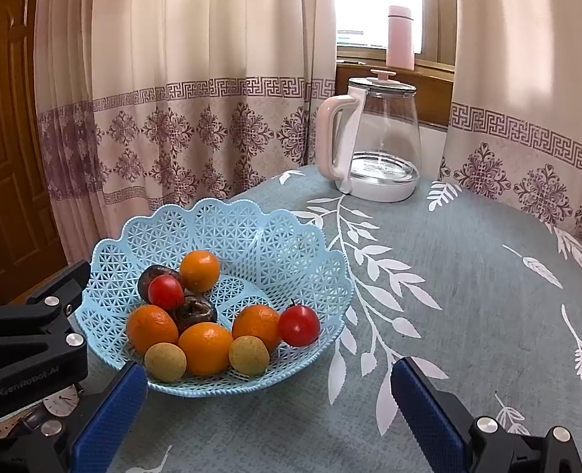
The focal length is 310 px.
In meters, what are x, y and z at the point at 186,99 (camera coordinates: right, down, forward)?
(-0.275, -0.384, 0.748)

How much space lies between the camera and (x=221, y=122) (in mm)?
742

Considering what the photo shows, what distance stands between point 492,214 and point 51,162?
64.76 inches

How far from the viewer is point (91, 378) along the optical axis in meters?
0.18

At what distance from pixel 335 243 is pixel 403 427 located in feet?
0.74

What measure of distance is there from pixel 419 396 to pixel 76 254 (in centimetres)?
172.1

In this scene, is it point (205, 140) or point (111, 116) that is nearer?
point (205, 140)

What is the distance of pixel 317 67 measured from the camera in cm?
62.9

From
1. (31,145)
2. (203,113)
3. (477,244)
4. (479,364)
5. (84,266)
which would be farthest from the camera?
(31,145)

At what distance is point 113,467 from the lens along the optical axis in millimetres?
129

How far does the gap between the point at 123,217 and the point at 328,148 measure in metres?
1.06

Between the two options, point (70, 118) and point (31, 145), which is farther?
point (31, 145)

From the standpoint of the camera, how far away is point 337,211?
1.391 ft

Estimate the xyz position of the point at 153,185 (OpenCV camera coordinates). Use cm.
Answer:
(-48.7, -19.3, 100.9)

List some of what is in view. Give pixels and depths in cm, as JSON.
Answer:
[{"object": "light blue lattice basket", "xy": [282, 240], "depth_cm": 30.4}, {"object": "pink handle", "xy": [326, 136], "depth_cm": 42.4}, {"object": "wristwatch", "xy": [61, 399], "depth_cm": 15.3}]

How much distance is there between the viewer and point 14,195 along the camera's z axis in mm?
1128

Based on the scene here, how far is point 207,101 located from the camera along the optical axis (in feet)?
2.55

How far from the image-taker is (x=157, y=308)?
19.2 centimetres
